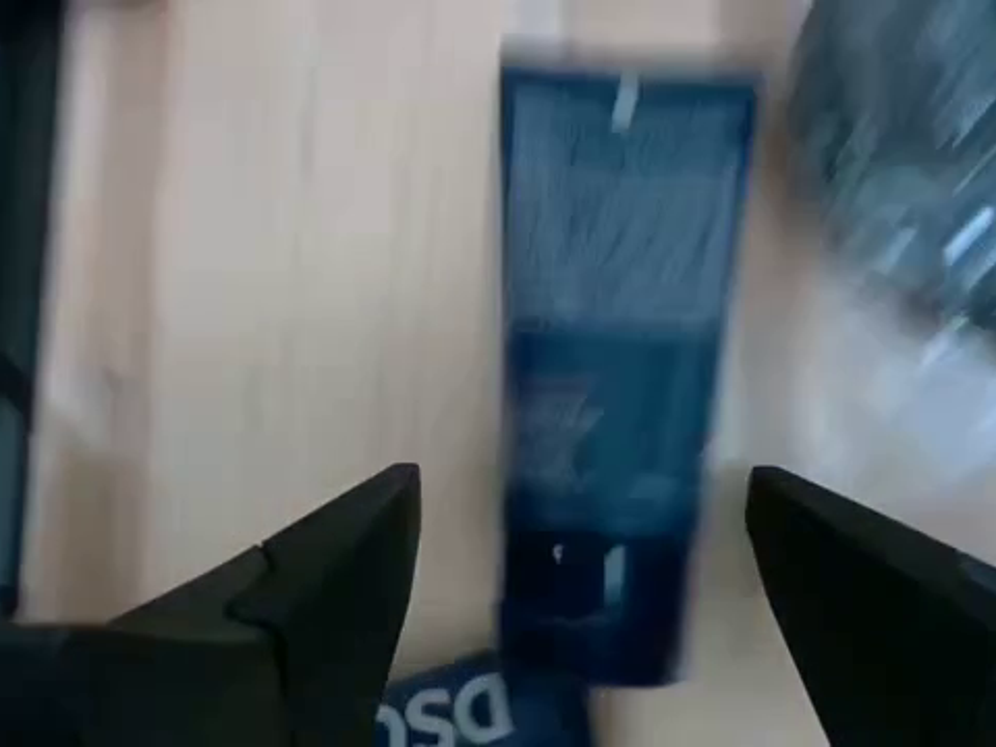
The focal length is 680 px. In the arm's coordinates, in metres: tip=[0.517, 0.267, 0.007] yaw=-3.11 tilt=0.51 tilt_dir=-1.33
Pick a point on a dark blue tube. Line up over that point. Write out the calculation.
Dark blue tube: at (623, 374)
Where the gripper would land: (587, 491)
Offset right in the image ≈ 0.006 m
Offset up in the image ≈ 0.017 m
Image right, in the arm's axes = (cos(yaw), sin(yaw)) = (cos(-3.11), sin(-3.11)) = (-1.000, -0.032)
Image up, in the arm's axes = (-sin(yaw), cos(yaw)) = (0.032, -1.000)
Move = offset right × image right + offset up × image up = 0.006 × (-1.000, -0.032) + 0.017 × (0.032, -1.000) = (-0.005, -0.017) m
Goal = tip + move = (0.517, 0.267) + (-0.005, -0.017) = (0.512, 0.250) m
Length of the move = √((-0.005)² + (-0.017)²) = 0.018 m
Lined up already (within 0.02 m)? 0.018 < 0.02, so yes
